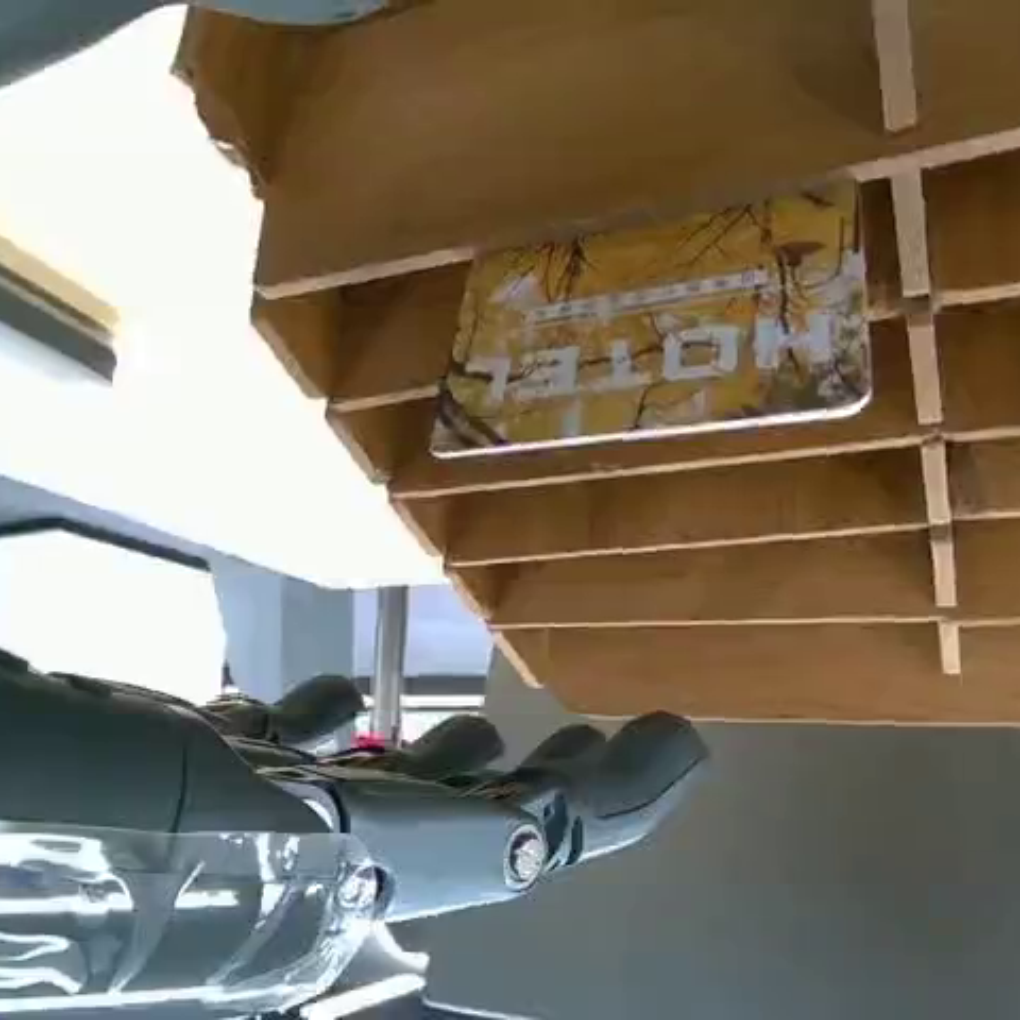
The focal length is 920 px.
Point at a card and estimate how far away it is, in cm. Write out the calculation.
Pixel: (666, 319)
Edge pixels: (453, 342), (865, 296)
Apparent size = √((865 − 453)² + (342 − 296)²) = 415 px
True size ≈ 5.2 cm
Depth = focal length × true size / apparent size = 920 × 5.2 / 415 = 11.5 cm
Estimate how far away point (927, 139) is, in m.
0.104
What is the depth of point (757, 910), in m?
0.309
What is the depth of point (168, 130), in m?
0.231
